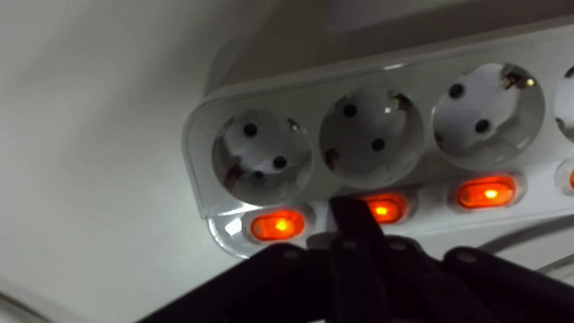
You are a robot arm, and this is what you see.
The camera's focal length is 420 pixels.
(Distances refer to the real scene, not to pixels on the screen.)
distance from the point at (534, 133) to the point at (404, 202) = 5 cm
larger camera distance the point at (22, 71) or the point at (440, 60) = the point at (22, 71)
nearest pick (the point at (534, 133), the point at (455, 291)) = the point at (455, 291)
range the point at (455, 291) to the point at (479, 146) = 9 cm
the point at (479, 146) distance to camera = 17 cm
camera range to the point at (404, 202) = 17 cm
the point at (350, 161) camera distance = 18 cm
